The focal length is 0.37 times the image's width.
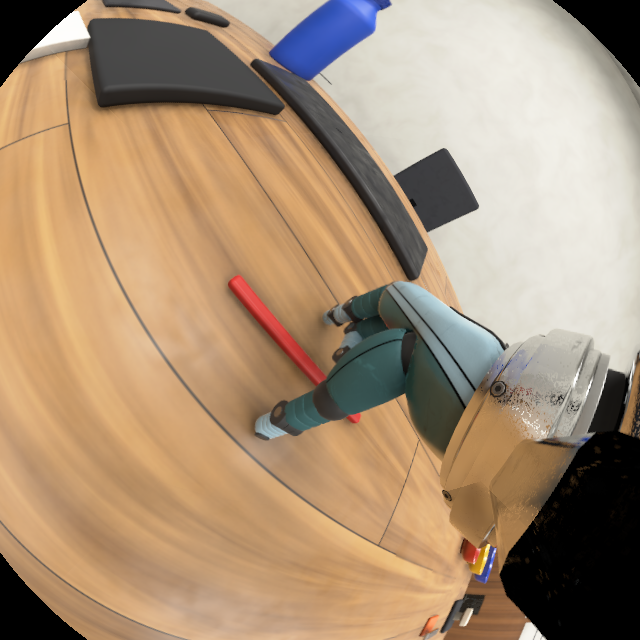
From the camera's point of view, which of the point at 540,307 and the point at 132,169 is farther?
the point at 540,307

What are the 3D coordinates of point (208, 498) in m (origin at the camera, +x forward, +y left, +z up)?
(0.088, 0.056, -0.090)

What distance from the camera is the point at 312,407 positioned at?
0.312 ft

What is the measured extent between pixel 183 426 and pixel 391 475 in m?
0.20

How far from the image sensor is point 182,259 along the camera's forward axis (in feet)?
0.39

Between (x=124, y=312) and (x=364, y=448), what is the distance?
0.20 meters

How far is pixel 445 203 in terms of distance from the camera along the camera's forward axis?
1.33 meters

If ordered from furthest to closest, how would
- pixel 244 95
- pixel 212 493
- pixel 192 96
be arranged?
pixel 244 95, pixel 192 96, pixel 212 493

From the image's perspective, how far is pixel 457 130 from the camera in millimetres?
1521

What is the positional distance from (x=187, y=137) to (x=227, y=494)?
0.830ft

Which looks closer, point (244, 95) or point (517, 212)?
point (244, 95)

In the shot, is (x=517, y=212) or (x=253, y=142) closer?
(x=253, y=142)

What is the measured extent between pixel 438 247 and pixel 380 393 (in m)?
2.68

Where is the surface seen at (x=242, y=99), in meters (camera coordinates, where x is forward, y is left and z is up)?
(0.175, 0.087, 0.247)

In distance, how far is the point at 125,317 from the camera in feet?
0.29

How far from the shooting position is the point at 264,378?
0.447 ft

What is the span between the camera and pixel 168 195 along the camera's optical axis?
11.7 cm

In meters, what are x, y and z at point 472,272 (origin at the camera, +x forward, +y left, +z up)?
(2.225, -1.683, 0.524)

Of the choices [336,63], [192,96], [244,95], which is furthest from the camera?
[336,63]

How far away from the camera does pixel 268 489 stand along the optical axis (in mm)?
112

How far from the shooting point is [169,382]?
96 millimetres

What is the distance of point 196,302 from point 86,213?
0.09 meters

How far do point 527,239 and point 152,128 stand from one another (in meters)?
2.86
